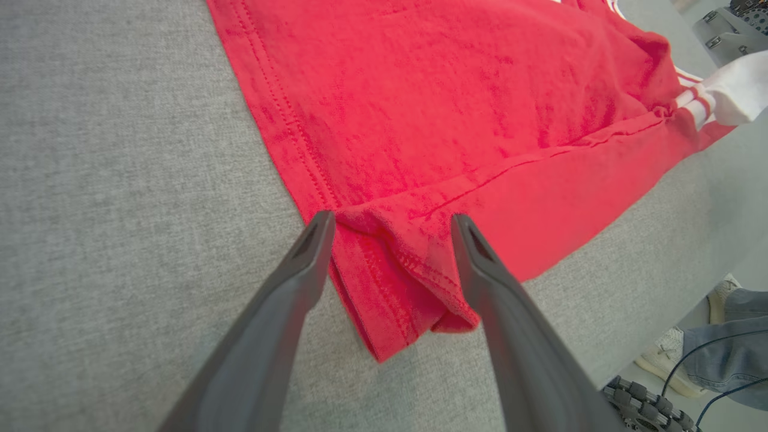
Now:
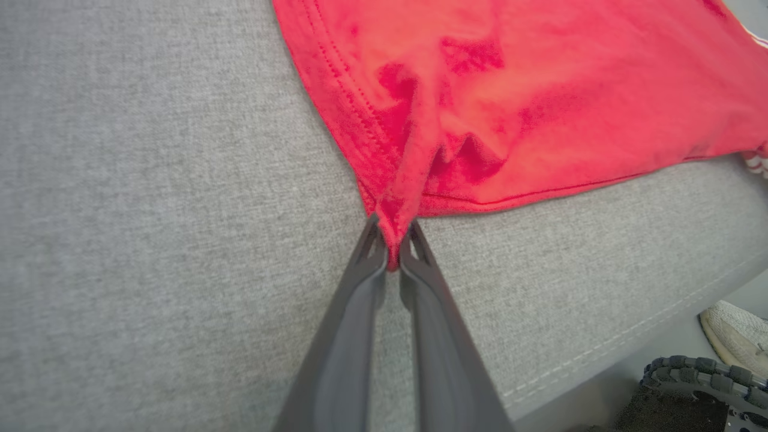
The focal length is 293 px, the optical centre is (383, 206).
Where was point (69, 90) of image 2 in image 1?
out of view
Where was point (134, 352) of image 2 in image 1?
out of view
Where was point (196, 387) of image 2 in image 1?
out of view
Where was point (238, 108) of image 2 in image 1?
[138, 334]
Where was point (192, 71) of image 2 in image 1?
[81, 294]
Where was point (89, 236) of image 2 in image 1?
out of view
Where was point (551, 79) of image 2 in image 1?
hidden
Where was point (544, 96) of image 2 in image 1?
hidden
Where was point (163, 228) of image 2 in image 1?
out of view
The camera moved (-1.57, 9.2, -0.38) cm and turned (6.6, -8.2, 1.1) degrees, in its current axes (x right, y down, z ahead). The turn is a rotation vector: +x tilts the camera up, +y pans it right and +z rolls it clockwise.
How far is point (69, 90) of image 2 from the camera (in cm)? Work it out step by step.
Same point in image 1: out of view, so can't triangulate
Depth ~ 9.3 cm
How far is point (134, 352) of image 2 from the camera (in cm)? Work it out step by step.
Same point in image 1: out of view, so can't triangulate
Depth ~ 7.7 cm
